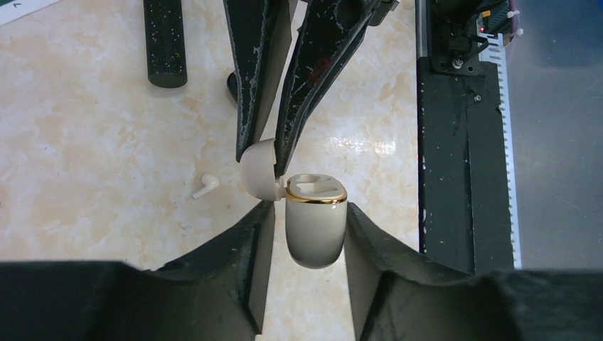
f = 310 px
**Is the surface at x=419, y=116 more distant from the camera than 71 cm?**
no

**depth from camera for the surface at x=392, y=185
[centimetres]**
roughly 37 cm

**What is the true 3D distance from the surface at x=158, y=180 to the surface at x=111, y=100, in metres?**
roughly 0.10 m

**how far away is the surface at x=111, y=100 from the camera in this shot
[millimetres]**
roughly 330 mm

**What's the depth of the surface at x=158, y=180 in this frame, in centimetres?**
roughly 32 cm

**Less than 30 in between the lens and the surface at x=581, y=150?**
yes

